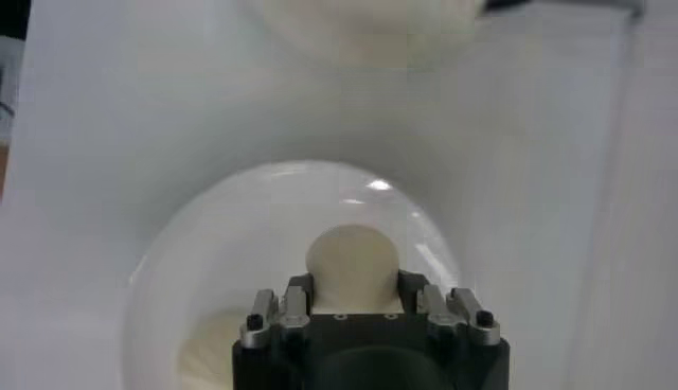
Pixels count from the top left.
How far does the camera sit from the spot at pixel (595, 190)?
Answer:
about 40 cm
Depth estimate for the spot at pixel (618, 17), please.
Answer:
about 40 cm
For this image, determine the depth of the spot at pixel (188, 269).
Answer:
about 30 cm
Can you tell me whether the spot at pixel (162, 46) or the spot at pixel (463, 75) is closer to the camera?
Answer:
the spot at pixel (162, 46)
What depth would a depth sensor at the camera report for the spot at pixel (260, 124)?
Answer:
about 32 cm
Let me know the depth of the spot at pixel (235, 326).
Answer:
about 31 cm
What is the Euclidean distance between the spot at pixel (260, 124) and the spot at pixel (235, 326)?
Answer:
about 19 cm
